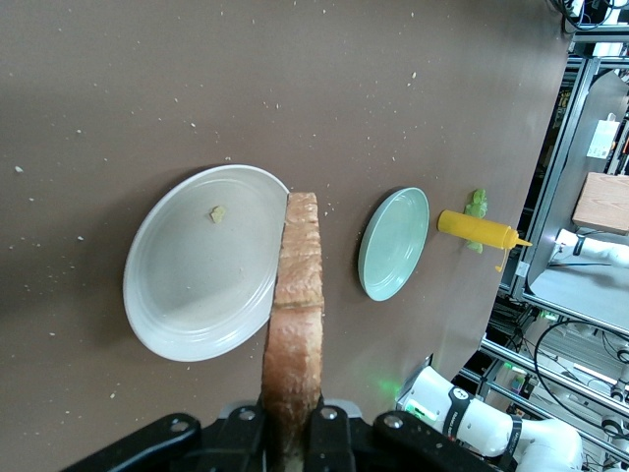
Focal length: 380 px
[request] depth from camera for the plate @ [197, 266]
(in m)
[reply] I'd estimate 0.37 metres.
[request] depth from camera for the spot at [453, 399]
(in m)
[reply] I'd estimate 0.97 metres.
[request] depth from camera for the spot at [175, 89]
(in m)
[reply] I'd estimate 0.30 metres.
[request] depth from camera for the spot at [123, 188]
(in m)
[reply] I'd estimate 0.30 metres.
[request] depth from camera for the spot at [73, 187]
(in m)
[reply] I'd estimate 0.27 metres.
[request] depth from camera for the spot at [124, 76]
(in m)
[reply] I'd estimate 0.27 metres.
